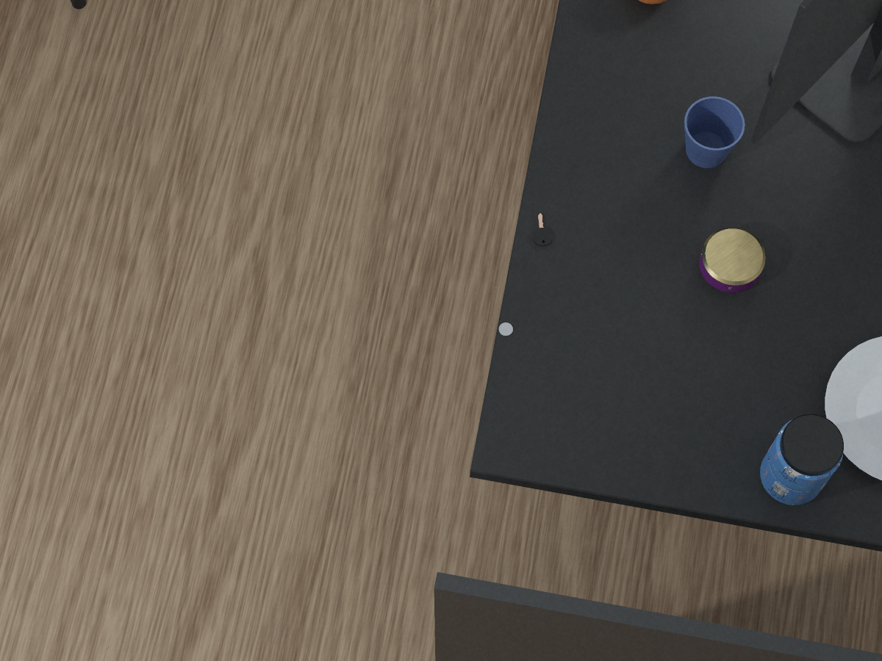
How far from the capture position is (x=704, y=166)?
2425 mm

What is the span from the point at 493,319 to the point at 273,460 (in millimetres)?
460

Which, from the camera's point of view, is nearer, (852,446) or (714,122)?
(852,446)

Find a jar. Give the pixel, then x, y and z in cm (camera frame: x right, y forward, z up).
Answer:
[802, 459], at (43.9, 213.5, -15.7)

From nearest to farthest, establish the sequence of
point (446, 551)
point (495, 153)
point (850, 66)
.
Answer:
point (850, 66)
point (446, 551)
point (495, 153)

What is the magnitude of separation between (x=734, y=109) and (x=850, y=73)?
211 millimetres

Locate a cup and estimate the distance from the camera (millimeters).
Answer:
(712, 131), 2443 millimeters

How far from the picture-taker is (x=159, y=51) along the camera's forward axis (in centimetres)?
329.4

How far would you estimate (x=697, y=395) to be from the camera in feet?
7.592

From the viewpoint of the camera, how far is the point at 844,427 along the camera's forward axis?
2285 millimetres

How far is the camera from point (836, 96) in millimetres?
2460

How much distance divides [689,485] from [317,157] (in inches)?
47.53

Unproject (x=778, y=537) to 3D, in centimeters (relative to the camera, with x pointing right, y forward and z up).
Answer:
(56.9, 296.3, -35.0)

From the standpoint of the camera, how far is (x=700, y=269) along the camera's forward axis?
2.374 m

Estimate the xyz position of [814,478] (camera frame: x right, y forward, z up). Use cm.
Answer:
(45.5, 214.6, -18.1)

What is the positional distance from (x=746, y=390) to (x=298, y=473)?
0.957 metres

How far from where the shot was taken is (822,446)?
2.141 m

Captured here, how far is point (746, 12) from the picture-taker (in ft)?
8.268

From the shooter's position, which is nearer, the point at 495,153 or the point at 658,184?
the point at 658,184
